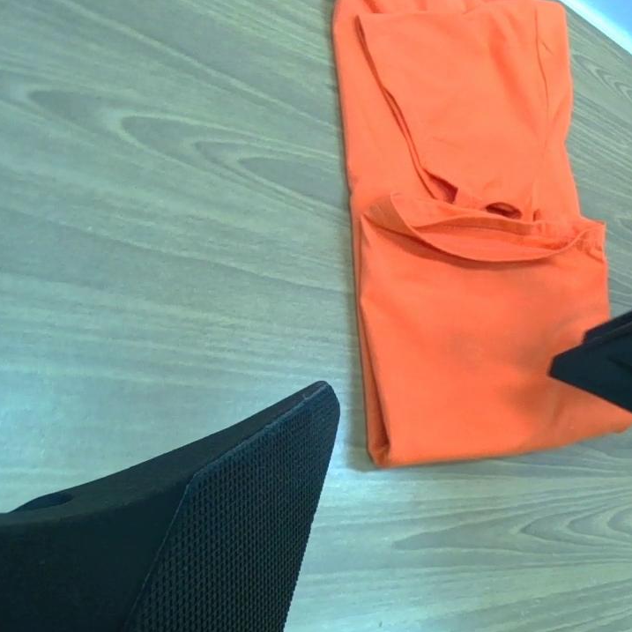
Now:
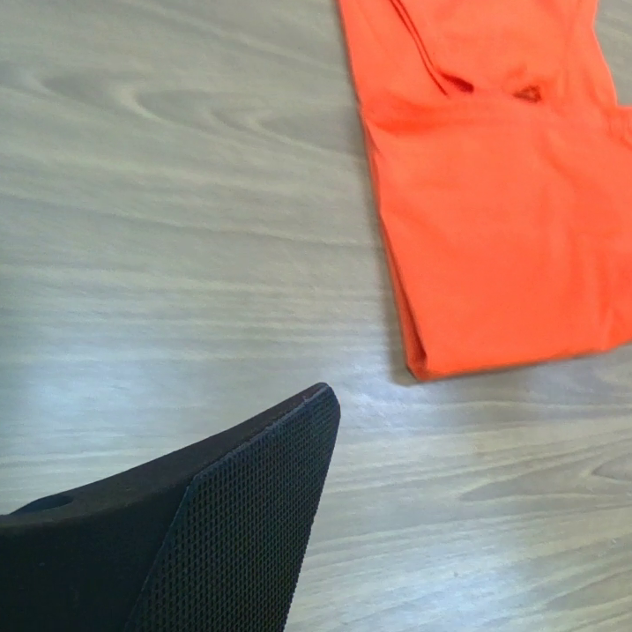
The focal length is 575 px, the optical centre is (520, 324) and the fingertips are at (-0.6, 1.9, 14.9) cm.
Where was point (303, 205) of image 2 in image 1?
[272, 243]
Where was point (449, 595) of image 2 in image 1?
out of view
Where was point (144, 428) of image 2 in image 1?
[78, 447]
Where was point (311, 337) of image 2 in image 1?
[264, 371]
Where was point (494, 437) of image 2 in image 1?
[433, 488]
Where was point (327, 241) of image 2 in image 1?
[290, 280]
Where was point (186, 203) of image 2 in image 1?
[156, 227]
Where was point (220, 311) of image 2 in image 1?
[175, 336]
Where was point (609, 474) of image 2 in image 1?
[537, 533]
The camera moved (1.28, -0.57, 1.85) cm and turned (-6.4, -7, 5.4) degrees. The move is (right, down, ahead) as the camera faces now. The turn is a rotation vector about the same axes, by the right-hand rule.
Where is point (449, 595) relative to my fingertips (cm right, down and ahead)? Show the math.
Same point in image 1: out of view, so can't triangulate
Depth by eye ≈ 31.5 cm
Right of the camera ≈ -3.9 cm
Down from the camera ≈ 15.0 cm
From the fingertips = (right, down, depth) − fingertips = (-3.9, 15.0, 31.5) − (-0.6, 1.9, 14.9) = (-3.3, 13.1, 16.6) cm
Between the fingers? no
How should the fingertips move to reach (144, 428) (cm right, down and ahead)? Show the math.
Same point in image 1: (78, 447)
Lens distortion: small
Without the rotation = (78, 447) rotated by (6.4, 7, -5.4) degrees = (197, 408)
Disparity in x = 197 − 144 = 53 px
Pixels from centre = 197 − 520 = -323 px
Depth = (focal length × move right − pixels from centre × move ahead) ÷ disparity = (575 × 1.28 − (-323) × 1.85) ÷ 53 = (736 − (-597.55)) ÷ 53 = 1333.55 ÷ 53 = 25.2 cm
Right of the camera ≈ -16.7 cm
Down from the camera ≈ 4.6 cm
From the fingertips = (right, down, depth) − fingertips = (-16.7, 4.6, 25.2) − (-0.6, 1.9, 14.9) = (-16.1, 2.7, 10.3) cm
Between the fingers? no
